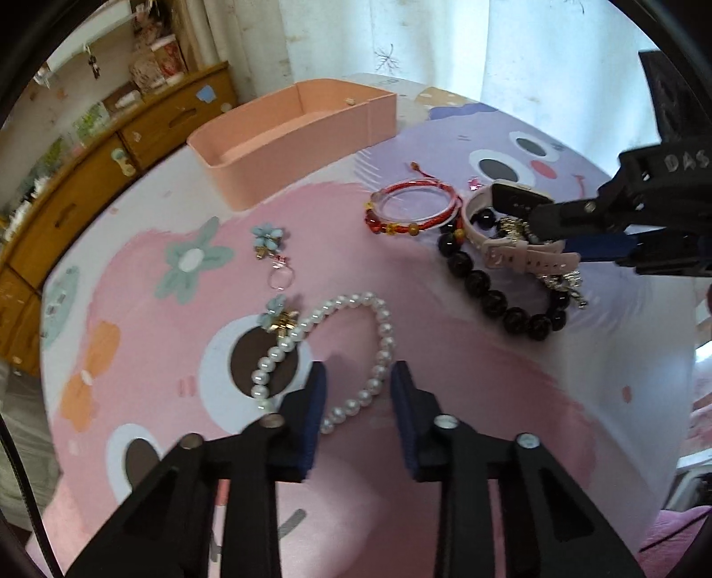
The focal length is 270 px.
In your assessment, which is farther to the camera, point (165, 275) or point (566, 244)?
point (165, 275)

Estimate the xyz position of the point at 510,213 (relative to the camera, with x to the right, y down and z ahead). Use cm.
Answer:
(10.0, -5.7, 14.9)

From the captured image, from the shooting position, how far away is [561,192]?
7.58 inches

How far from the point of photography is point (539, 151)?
9.05 inches

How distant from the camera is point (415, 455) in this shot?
0.067 metres

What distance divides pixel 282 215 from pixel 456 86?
1.218ft

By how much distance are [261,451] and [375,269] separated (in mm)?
120

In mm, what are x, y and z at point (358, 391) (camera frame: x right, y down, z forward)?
(2, 43, 127)

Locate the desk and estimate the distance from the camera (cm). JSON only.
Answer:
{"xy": [445, 378], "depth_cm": 12.7}

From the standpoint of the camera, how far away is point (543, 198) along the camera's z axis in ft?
0.408

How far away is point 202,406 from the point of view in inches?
4.97

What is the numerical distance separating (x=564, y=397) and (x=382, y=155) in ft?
0.767

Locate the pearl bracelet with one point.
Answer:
(337, 351)

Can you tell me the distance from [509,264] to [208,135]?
299 mm

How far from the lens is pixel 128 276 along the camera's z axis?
0.179 m

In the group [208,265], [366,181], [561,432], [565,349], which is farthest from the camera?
[366,181]

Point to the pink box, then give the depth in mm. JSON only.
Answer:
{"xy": [284, 147], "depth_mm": 177}

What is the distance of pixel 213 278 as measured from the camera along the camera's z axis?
16.7cm

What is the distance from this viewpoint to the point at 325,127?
18.6 centimetres
